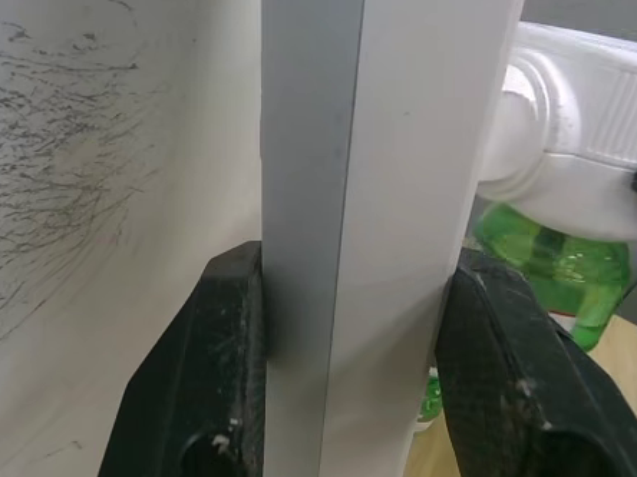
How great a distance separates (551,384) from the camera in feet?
0.208

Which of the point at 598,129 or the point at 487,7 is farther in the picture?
the point at 598,129

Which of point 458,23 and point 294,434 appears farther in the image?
point 294,434

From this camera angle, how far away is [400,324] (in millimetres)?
84

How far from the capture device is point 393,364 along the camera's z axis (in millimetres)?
89

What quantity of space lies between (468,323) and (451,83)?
0.031 metres

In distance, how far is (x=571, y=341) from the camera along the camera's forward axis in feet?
0.235

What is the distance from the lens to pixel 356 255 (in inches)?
3.04

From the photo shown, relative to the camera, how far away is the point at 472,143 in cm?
7.1

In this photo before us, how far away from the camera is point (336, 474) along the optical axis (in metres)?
0.106

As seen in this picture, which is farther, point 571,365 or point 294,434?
point 294,434

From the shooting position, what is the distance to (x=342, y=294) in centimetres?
8.1

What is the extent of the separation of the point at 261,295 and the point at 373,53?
0.125 ft

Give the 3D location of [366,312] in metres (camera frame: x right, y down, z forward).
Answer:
(0.007, 0.011, 0.083)

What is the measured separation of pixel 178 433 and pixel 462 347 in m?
0.038

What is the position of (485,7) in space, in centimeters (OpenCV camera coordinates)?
(1.9, -2.6, 6.4)
